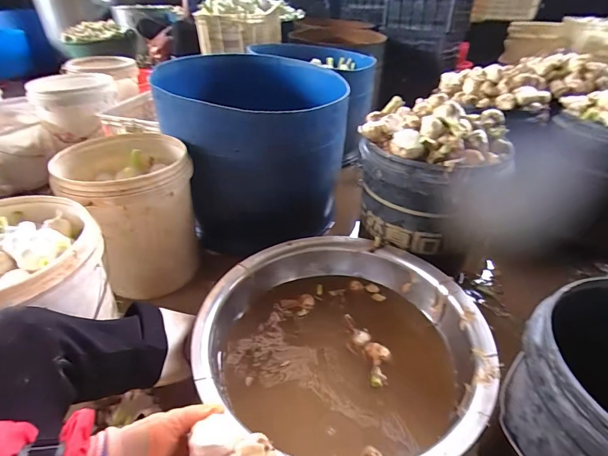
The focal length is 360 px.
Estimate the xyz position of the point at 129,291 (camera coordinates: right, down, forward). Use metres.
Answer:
(-0.498, 0.181, 1.034)

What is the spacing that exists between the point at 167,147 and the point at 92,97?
0.708 metres

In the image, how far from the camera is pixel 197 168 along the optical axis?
1075 mm

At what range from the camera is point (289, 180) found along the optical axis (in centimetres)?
115.5

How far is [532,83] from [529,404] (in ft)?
3.747

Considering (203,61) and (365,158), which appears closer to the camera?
(365,158)

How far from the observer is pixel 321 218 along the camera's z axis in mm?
1292

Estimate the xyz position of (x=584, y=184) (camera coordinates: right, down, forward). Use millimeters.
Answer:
(847, -130, 1094)

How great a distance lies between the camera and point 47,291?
0.572 meters

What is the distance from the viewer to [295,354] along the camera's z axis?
0.796m

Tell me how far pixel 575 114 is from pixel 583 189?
0.238m

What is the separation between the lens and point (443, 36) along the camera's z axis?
227.1cm

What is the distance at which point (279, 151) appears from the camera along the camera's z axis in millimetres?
1049

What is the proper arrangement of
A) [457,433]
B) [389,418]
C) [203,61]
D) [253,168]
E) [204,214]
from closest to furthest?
[457,433] < [389,418] < [253,168] < [204,214] < [203,61]

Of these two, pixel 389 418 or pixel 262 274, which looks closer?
pixel 389 418

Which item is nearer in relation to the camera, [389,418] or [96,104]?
[389,418]

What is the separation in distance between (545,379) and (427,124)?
0.591m

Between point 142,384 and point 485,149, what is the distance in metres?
0.873

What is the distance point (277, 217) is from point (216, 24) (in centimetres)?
120.9

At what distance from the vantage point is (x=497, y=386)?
23.89 inches

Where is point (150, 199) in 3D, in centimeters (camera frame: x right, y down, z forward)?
(-35.9, -6.8, 84.9)

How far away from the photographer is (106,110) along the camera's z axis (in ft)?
4.889

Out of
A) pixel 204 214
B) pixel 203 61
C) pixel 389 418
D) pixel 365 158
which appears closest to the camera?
pixel 389 418
